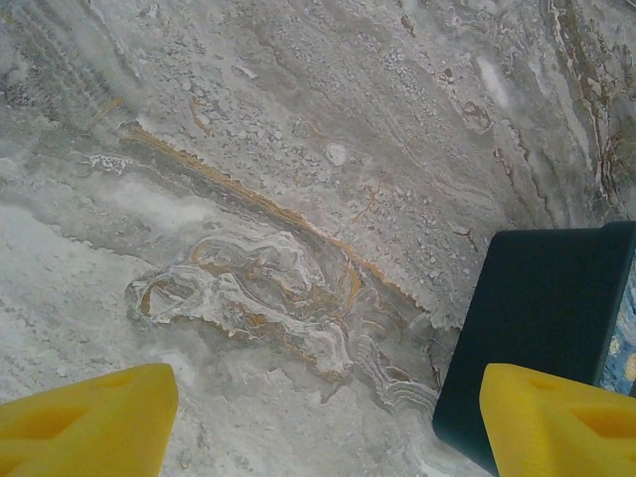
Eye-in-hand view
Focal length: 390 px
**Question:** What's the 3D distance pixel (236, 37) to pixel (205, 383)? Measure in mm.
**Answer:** 146

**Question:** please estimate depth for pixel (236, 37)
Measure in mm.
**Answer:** 166

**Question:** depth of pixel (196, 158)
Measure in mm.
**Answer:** 159

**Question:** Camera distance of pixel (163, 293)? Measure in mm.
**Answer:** 154

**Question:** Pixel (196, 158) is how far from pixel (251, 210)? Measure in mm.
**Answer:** 31

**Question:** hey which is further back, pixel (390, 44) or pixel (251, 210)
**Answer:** pixel (390, 44)

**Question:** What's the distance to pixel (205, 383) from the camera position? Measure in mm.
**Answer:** 160

